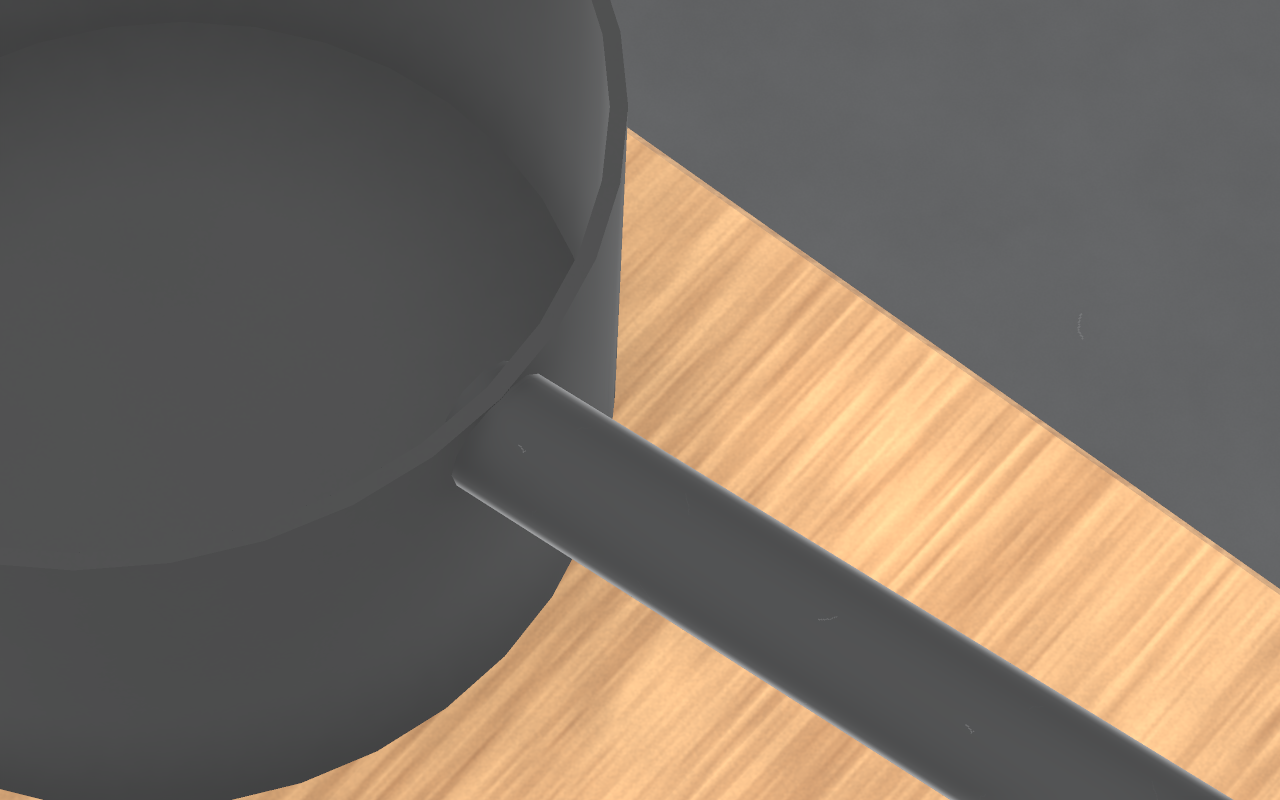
> What's the depth to the point at <654, 432>?
About 0.782 metres
> is the camera less than 1 metre away from the point at <207, 123>
Yes
> Which object, the point at <539, 590> or the point at <1161, 159>, has more distance to the camera?
The point at <1161, 159>
> what depth is the point at <89, 689> at
About 0.701 metres
> the point at <363, 141> further than 0.5 metres from cam
Yes
> The point at <749, 11> is less than 3 metres from camera, true?
Yes
